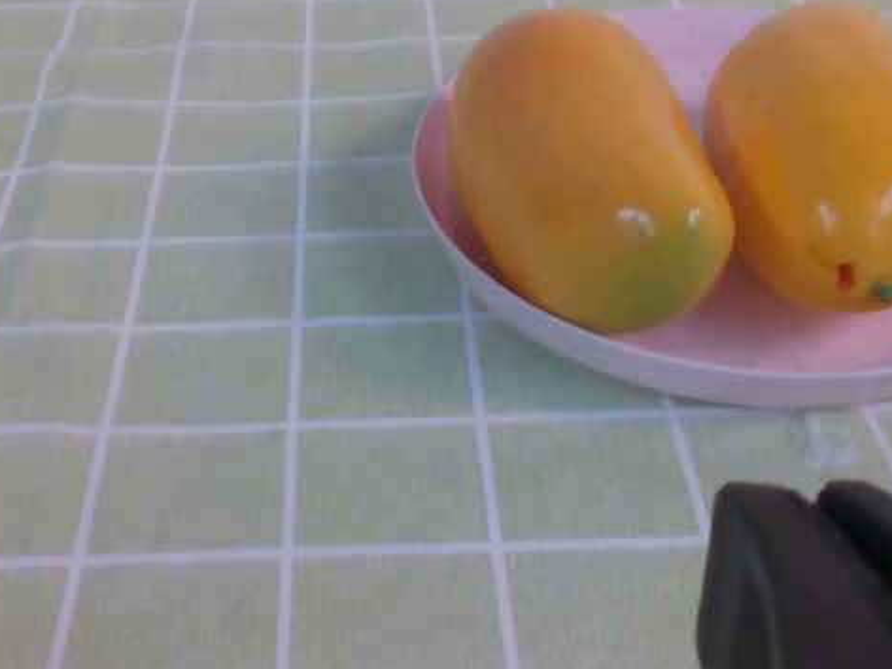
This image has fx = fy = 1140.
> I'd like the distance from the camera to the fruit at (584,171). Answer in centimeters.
28
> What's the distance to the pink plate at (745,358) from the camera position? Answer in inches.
12
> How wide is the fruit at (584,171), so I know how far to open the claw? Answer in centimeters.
6
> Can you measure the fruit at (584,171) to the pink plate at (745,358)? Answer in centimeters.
7
